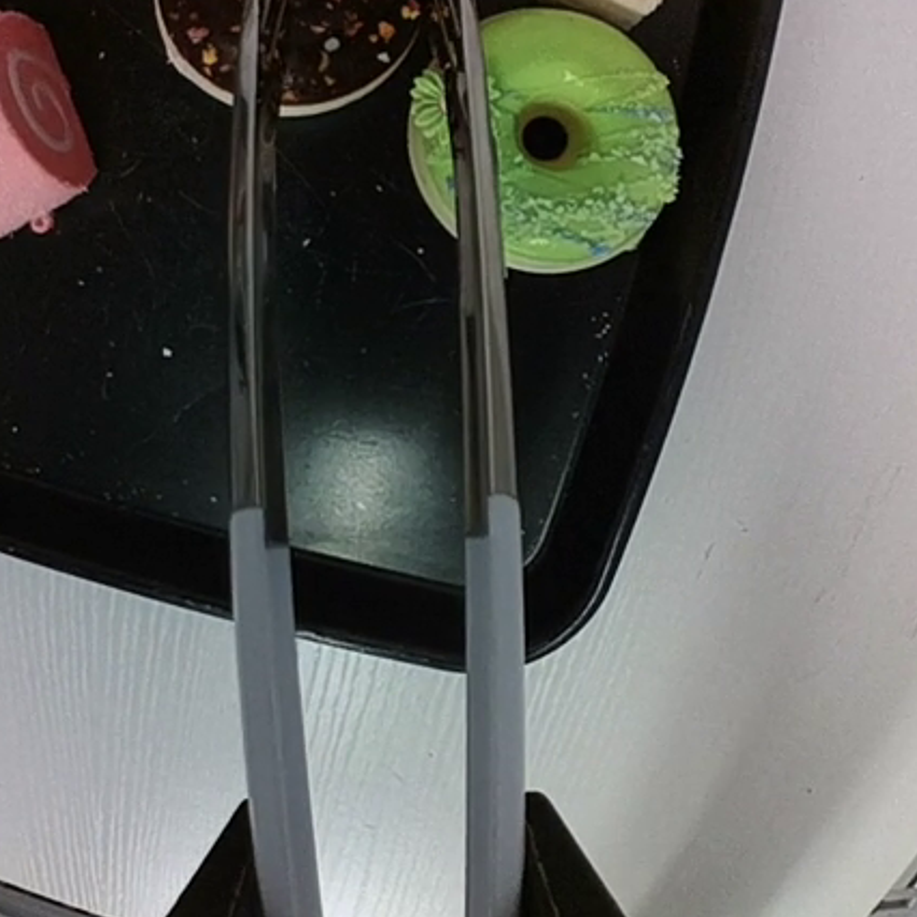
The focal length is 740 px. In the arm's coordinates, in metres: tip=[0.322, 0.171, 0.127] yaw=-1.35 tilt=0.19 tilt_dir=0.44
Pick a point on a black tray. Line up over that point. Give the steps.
Black tray: pixel (39, 412)
Going straight down, the gripper lands at: (412, 512)
Gap right in the picture ~ -0.116 m
Gap up in the picture ~ 0.033 m
Picture right, in the arm's axes = (cos(yaw), sin(yaw)) = (cos(-1.35), sin(-1.35)) = (0.219, -0.976)
Picture up, in the arm's axes = (-sin(yaw), cos(yaw)) = (0.976, 0.219)
Move = gap right * picture right + gap up * picture up = -0.116 * (0.219, -0.976) + 0.033 * (0.976, 0.219) = (0.007, 0.120) m
New position = tip + move = (0.322, 0.171) + (0.007, 0.120) = (0.329, 0.291) m
Distance to move = sqrt(0.007**2 + 0.120**2) = 0.120 m
Lined up before the move (within 0.02 m)? 0.120 >= 0.02, so no
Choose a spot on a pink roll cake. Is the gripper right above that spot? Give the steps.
Pink roll cake: pixel (31, 164)
Going straight down, the gripper lands at: (412, 512)
Gap right in the picture ~ -0.092 m
Gap up in the picture ~ 0.104 m
Picture right, in the arm's axes = (cos(yaw), sin(yaw)) = (cos(-1.35), sin(-1.35)) = (0.219, -0.976)
Picture up, in the arm's axes = (-sin(yaw), cos(yaw)) = (0.976, 0.219)
Move = gap right * picture right + gap up * picture up = -0.092 * (0.219, -0.976) + 0.104 * (0.976, 0.219) = (0.081, 0.113) m
New position = tip + move = (0.322, 0.171) + (0.081, 0.113) = (0.403, 0.284) m
Distance to move = sqrt(0.081**2 + 0.113**2) = 0.139 m
Lined up (within 0.02 m)? 0.139 >= 0.02, so no
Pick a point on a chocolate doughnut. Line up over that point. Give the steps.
Chocolate doughnut: pixel (356, 7)
Going straight down, the gripper lands at: (412, 512)
Gap right in the picture ~ -0.011 m
Gap up in the picture ~ 0.135 m
Picture right, in the arm's axes = (cos(yaw), sin(yaw)) = (cos(-1.35), sin(-1.35)) = (0.219, -0.976)
Picture up, in the arm's axes = (-sin(yaw), cos(yaw)) = (0.976, 0.219)
Move = gap right * picture right + gap up * picture up = -0.011 * (0.219, -0.976) + 0.135 * (0.976, 0.219) = (0.129, 0.040) m
New position = tip + move = (0.322, 0.171) + (0.129, 0.040) = (0.451, 0.211) m
Distance to move = sqrt(0.129**2 + 0.040**2) = 0.135 m
Lined up before the move (within 0.02 m)? 0.135 >= 0.02, so no
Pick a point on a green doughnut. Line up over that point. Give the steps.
Green doughnut: pixel (584, 125)
Going straight down, the gripper lands at: (412, 512)
Gap right in the picture ~ 0.043 m
Gap up in the picture ~ 0.107 m
Picture right, in the arm's axes = (cos(yaw), sin(yaw)) = (cos(-1.35), sin(-1.35)) = (0.219, -0.976)
Picture up, in the arm's axes = (-sin(yaw), cos(yaw)) = (0.976, 0.219)
Move = gap right * picture right + gap up * picture up = 0.043 * (0.219, -0.976) + 0.107 * (0.976, 0.219) = (0.114, -0.019) m
New position = tip + move = (0.322, 0.171) + (0.114, -0.019) = (0.436, 0.152) m
Distance to move = sqrt(0.114**2 + (-0.019)**2) = 0.116 m
Lined up before the move (within 0.02 m)? 0.116 >= 0.02, so no
